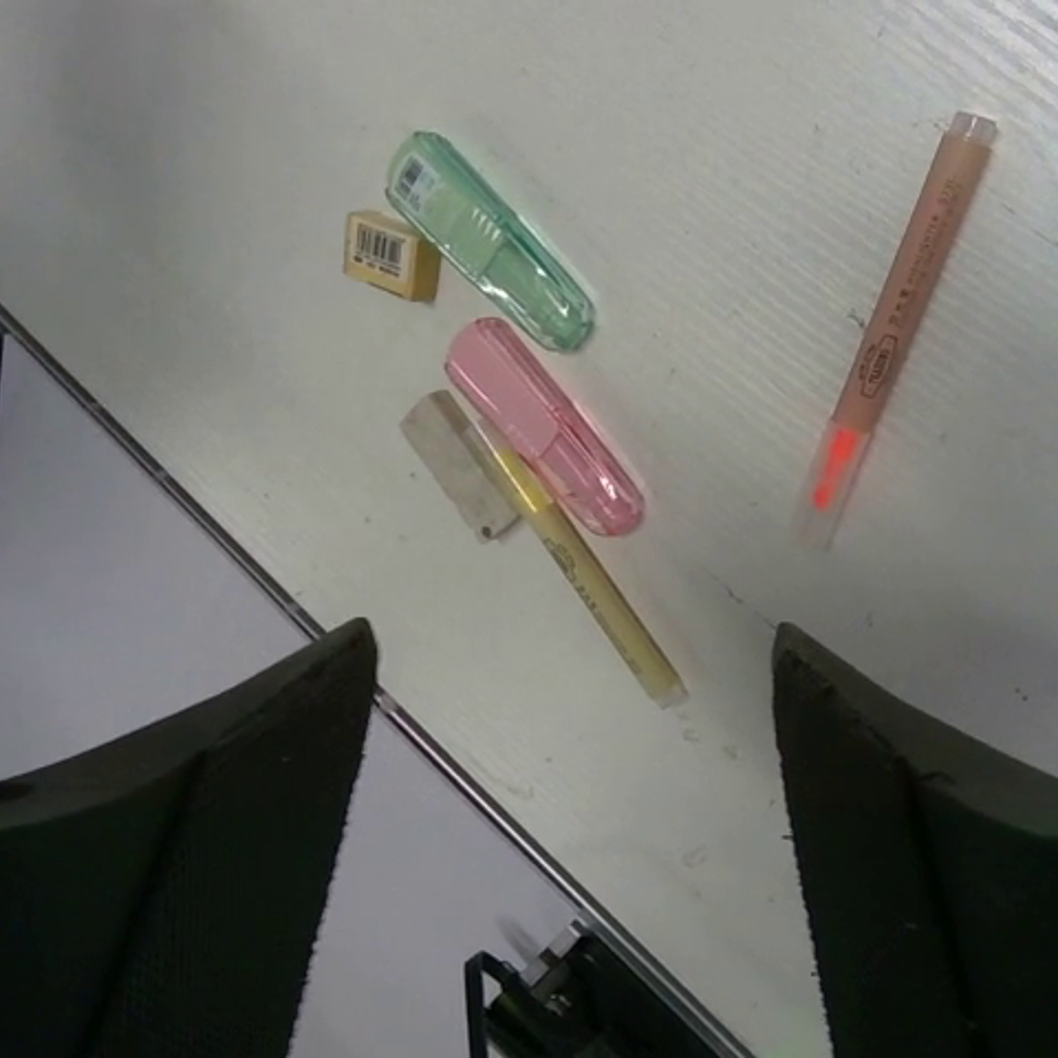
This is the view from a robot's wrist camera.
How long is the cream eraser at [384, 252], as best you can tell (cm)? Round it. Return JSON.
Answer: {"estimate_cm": 3}
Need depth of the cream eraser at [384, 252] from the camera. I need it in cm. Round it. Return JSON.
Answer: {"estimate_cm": 29}
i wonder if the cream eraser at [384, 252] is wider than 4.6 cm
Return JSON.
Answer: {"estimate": false}
